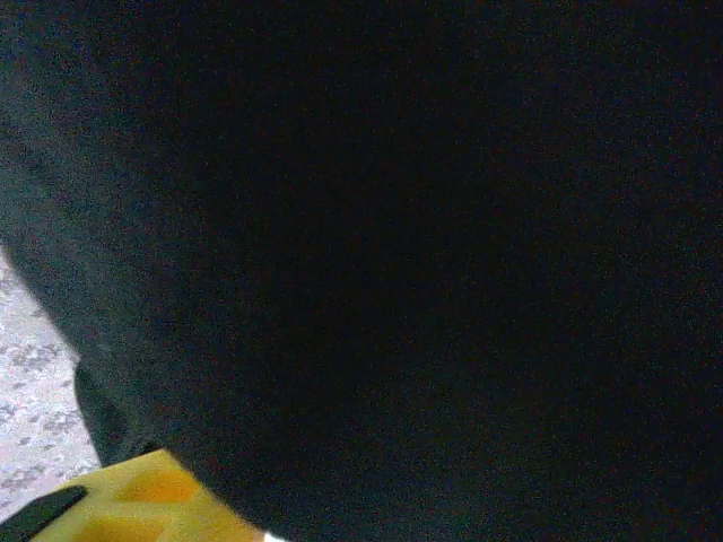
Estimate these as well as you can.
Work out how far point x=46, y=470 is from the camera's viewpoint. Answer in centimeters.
Around 60.3 centimeters
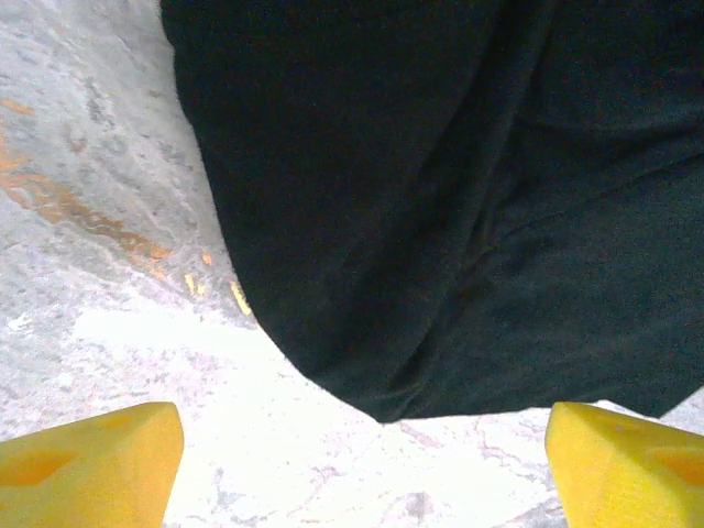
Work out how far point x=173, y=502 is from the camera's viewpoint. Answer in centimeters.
Around 16.4 centimeters
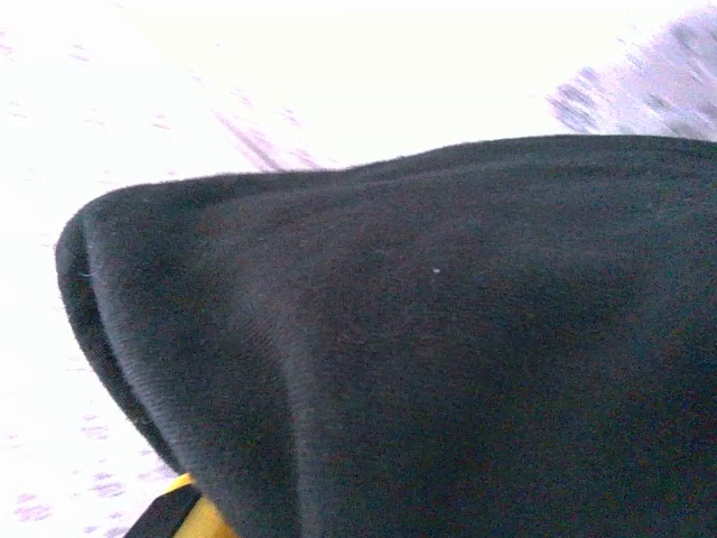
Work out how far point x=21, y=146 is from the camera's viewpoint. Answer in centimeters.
Around 57.4 centimeters
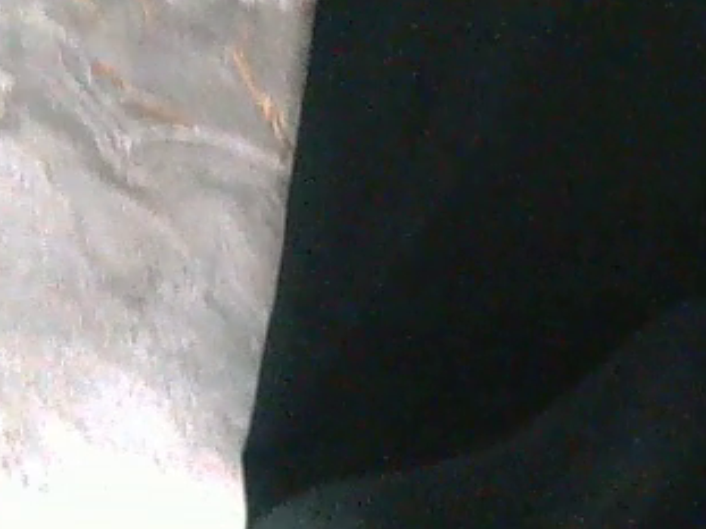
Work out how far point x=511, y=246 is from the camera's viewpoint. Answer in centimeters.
Around 22.6 centimeters
